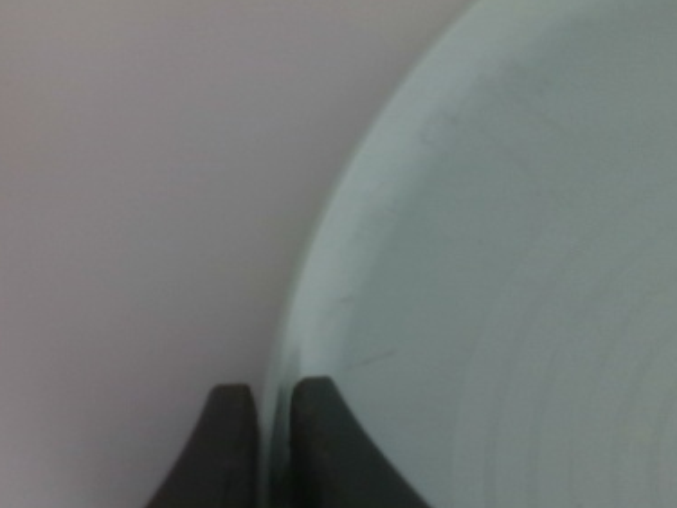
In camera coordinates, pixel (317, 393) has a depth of 11.6cm.
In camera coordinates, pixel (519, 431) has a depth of 14.1cm.
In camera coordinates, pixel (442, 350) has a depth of 13.8cm.
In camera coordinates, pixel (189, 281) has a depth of 13.5cm.
